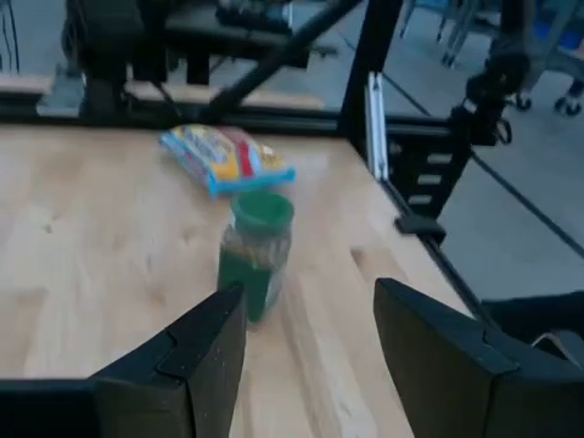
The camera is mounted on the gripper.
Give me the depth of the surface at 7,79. 57.0 centimetres
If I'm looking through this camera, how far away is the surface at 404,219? 47.2 centimetres
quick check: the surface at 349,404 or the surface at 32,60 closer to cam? the surface at 349,404
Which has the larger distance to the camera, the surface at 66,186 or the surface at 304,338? the surface at 66,186
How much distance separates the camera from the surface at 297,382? 28.8 centimetres
